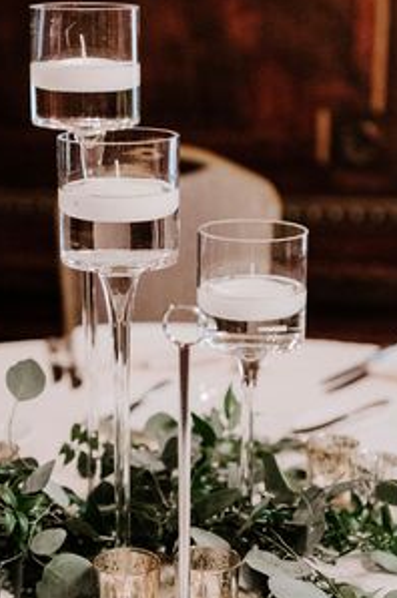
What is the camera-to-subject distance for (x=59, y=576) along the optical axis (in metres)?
1.22

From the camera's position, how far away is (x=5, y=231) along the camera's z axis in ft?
12.3

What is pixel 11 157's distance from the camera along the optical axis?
146 inches

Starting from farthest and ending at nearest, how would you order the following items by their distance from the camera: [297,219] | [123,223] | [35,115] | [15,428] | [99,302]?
1. [297,219]
2. [99,302]
3. [15,428]
4. [35,115]
5. [123,223]

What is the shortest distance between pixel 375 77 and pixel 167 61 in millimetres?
557

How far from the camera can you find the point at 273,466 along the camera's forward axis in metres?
1.38

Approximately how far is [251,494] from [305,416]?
1.54ft

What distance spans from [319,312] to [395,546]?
2450mm

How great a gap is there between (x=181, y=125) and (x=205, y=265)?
2.45 meters

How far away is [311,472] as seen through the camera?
5.01 ft

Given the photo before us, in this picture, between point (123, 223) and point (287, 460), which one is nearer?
point (123, 223)

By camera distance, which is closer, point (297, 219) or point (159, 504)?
point (159, 504)

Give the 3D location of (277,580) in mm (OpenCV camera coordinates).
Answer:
(70, 248, 1166)

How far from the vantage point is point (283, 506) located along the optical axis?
134 cm

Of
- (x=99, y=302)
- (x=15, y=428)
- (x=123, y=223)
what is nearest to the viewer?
(x=123, y=223)

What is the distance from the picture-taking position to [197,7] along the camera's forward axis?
11.8ft

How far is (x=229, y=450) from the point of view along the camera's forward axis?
60.1 inches

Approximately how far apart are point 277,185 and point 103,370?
1.73 m

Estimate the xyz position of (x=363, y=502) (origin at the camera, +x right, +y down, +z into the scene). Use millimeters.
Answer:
(182, 223, 1460)

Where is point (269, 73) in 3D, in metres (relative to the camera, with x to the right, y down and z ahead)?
(0.19, -0.60, 3.62)

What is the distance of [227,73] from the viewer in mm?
3624

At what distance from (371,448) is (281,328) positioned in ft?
1.65

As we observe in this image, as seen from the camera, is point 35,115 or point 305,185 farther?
point 305,185
